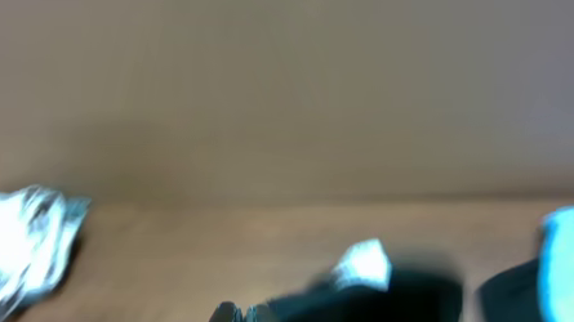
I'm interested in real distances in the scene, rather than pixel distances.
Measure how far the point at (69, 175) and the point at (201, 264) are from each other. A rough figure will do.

approx. 36 cm

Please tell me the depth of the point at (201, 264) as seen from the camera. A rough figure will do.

approx. 78 cm

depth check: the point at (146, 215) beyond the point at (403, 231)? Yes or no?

yes

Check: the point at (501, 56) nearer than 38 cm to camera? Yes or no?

no

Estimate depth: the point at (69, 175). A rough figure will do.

approx. 86 cm

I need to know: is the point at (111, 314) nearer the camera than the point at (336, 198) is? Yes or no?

yes

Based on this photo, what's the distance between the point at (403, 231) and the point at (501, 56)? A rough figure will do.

approx. 33 cm

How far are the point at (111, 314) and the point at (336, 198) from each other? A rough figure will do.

approx. 48 cm

